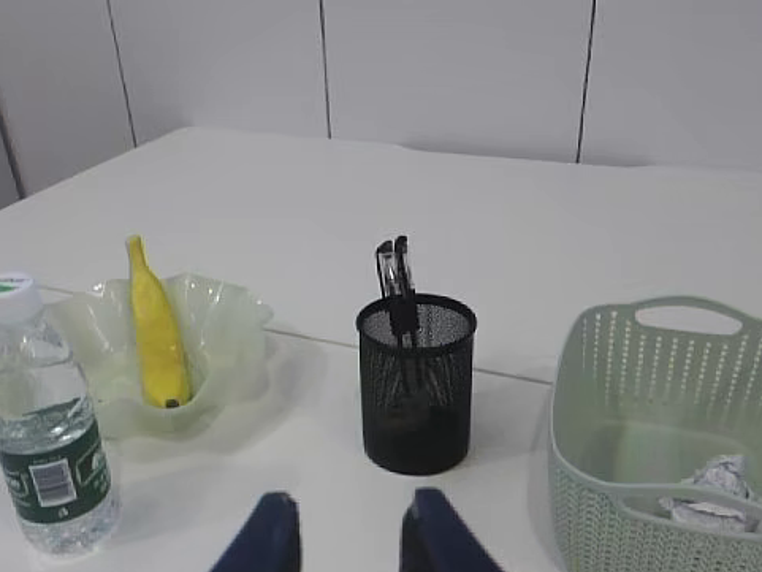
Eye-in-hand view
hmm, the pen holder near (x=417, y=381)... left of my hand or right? right
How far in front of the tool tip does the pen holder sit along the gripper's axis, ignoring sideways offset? 35.5 centimeters
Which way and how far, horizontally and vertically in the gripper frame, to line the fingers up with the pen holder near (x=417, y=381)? 5.3 centimeters right, 15.7 centimeters down
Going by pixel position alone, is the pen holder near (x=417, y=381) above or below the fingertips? above
